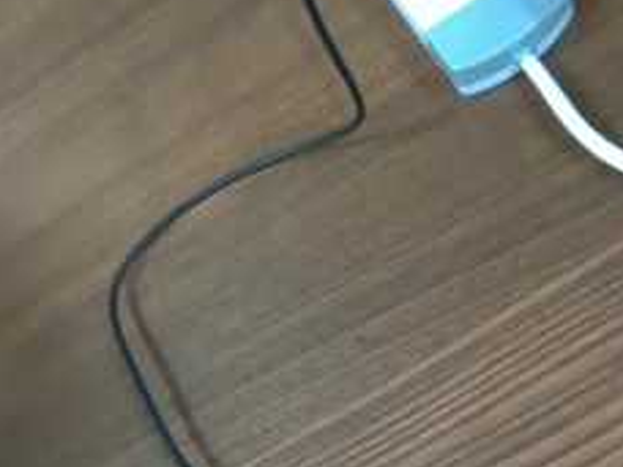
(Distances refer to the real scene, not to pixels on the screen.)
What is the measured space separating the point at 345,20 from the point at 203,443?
0.225m

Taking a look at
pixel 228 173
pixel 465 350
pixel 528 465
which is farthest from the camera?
pixel 228 173

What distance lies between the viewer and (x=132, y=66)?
19.98 inches

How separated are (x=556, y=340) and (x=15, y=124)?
0.337 meters

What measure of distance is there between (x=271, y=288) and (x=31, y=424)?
139 millimetres

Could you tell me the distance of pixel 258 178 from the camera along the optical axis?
44.6cm

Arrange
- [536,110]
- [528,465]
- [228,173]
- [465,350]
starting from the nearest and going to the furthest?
[528,465], [465,350], [536,110], [228,173]

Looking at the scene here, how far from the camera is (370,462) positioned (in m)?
0.376

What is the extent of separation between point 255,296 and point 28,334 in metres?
0.130

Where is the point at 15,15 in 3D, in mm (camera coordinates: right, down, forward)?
(-197, -145, 565)

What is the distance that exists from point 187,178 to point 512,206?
0.551 ft

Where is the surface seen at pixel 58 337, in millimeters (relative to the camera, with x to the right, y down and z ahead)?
(-130, 53, 454)

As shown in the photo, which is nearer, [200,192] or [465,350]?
[465,350]

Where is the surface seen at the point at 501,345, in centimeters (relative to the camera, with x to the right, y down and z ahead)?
(7.7, 4.5, 37.5)

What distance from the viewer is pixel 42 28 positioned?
55.0 cm

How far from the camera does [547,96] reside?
39.5cm

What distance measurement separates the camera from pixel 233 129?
46.4 centimetres

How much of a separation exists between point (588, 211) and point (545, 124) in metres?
0.046

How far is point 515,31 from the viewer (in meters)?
0.396

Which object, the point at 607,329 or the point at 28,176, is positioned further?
the point at 28,176

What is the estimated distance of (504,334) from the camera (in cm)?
37.6

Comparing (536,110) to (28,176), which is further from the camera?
(28,176)

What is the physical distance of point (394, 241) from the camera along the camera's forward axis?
40.7cm
